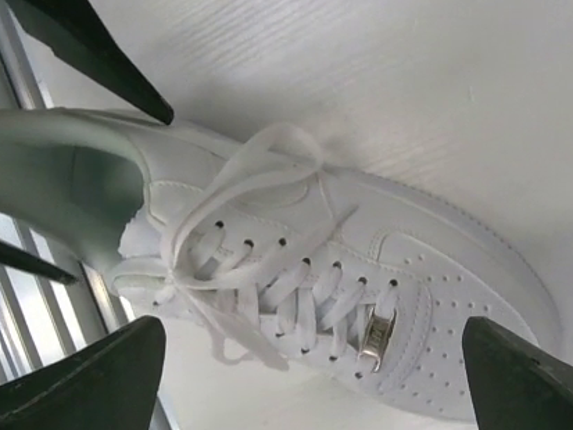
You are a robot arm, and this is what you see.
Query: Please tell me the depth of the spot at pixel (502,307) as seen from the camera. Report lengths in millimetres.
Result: 234 millimetres
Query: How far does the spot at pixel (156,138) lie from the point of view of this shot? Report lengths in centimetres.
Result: 24.1 centimetres
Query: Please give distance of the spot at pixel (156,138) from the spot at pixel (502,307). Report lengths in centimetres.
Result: 16.9 centimetres
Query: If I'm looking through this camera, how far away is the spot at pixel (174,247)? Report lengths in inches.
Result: 8.2 inches
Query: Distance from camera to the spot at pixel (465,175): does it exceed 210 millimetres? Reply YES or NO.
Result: YES
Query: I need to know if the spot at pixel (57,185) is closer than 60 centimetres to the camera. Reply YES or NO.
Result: YES
